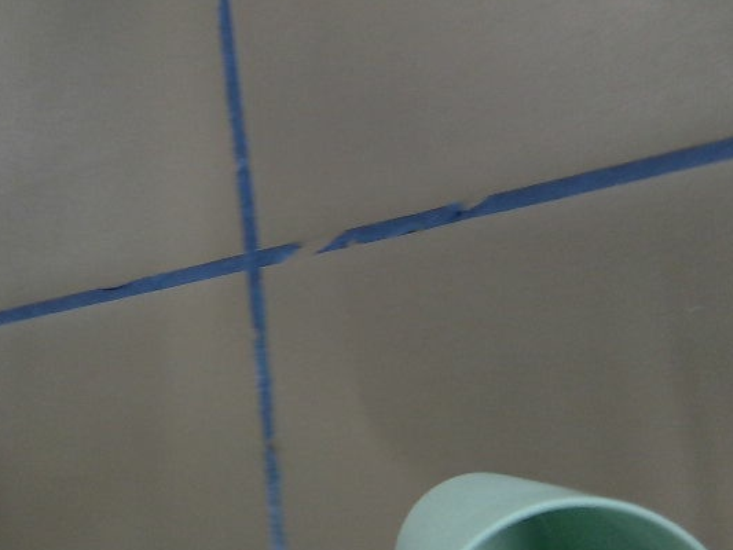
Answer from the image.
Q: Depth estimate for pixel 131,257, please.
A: The depth is 16.0 inches.
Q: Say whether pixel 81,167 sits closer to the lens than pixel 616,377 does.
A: No
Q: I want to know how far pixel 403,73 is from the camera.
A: Roughly 14.3 inches.
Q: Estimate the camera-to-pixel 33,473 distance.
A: Approximately 16.1 inches.
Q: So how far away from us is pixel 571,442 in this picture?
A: 12.1 inches, roughly.
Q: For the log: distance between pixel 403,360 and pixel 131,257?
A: Roughly 7.6 inches in a straight line.
